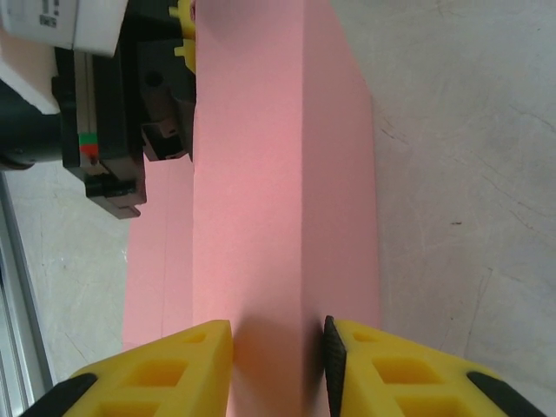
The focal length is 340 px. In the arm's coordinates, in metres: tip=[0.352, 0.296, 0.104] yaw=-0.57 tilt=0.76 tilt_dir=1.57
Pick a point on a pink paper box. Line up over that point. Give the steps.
Pink paper box: pixel (284, 212)
Going straight down, the gripper lands at: (279, 338)
Offset right in the image ≈ 0.004 m
Offset up in the image ≈ 0.034 m
Image right, in the arm's axes = (cos(yaw), sin(yaw)) = (cos(-0.57), sin(-0.57)) = (0.842, -0.540)
Image up, in the arm's axes = (-sin(yaw), cos(yaw)) = (0.540, 0.842)
Move = offset right × image right + offset up × image up = 0.004 × (0.842, -0.540) + 0.034 × (0.540, 0.842) = (0.022, 0.026) m
New position = tip + move = (0.352, 0.296) + (0.022, 0.026) = (0.374, 0.322) m
Distance to move = √(0.022² + 0.026²) = 0.034 m
Lined up already (within 0.02 m)? 0.034 ≥ 0.02, so no
